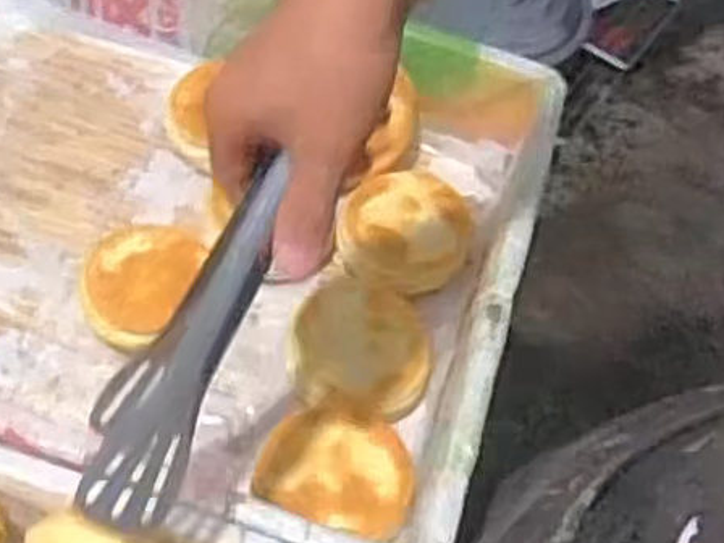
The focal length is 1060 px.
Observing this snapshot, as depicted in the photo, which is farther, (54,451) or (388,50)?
(54,451)

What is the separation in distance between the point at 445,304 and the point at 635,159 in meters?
1.401

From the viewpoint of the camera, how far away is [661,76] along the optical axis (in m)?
2.266

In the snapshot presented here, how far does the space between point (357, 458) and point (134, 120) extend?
35.6 centimetres

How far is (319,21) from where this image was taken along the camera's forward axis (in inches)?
16.84

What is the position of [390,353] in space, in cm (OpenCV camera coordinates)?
(1.9, 5.6, 75.6)

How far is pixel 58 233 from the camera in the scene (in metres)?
0.800

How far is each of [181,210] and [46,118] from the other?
0.499 feet

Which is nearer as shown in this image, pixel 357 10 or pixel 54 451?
pixel 357 10

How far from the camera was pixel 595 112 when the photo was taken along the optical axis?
2.163 m

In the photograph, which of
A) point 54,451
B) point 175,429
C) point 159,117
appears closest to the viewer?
point 175,429

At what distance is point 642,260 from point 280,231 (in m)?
1.666

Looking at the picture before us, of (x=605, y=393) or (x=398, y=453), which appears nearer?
(x=398, y=453)

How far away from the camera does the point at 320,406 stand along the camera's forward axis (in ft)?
2.397

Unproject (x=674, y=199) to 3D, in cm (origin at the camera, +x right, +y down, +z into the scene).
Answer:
(59.6, -14.1, 208.7)

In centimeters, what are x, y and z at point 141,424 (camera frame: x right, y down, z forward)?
(-10.2, 7.0, 48.9)

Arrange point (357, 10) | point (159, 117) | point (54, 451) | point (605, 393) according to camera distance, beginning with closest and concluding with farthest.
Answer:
point (357, 10) < point (54, 451) < point (159, 117) < point (605, 393)

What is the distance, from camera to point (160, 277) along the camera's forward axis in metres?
0.731

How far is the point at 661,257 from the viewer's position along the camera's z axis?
80.21 inches

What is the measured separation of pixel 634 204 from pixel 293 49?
1.725 m

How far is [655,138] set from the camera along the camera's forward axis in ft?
7.054

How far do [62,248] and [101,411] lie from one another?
259 millimetres

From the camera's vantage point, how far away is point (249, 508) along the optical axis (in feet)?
1.961
